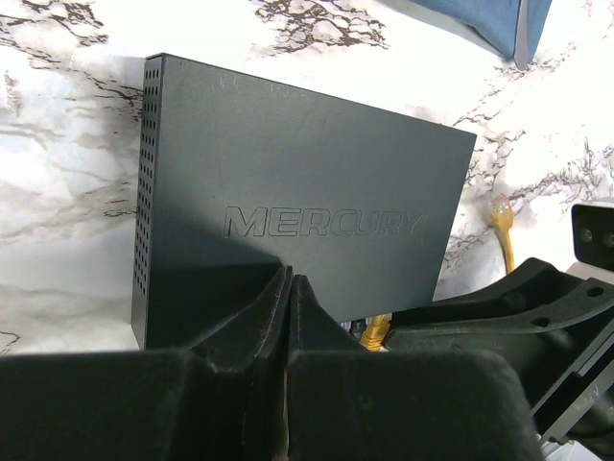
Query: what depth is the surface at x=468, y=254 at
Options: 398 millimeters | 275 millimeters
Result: 275 millimeters
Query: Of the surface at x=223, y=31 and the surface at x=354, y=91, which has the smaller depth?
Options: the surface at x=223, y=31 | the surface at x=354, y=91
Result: the surface at x=223, y=31
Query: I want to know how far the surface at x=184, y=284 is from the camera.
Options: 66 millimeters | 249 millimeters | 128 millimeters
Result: 128 millimeters
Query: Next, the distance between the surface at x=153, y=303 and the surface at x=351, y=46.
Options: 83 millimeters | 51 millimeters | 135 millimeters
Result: 135 millimeters
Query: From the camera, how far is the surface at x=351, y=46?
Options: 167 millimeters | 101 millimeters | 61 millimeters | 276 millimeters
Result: 167 millimeters
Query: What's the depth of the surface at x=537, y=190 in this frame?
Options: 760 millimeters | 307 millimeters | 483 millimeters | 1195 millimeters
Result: 307 millimeters
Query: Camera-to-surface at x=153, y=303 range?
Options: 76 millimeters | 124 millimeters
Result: 124 millimeters
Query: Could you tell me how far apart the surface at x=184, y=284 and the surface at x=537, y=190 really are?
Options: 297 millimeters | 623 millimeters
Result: 297 millimeters
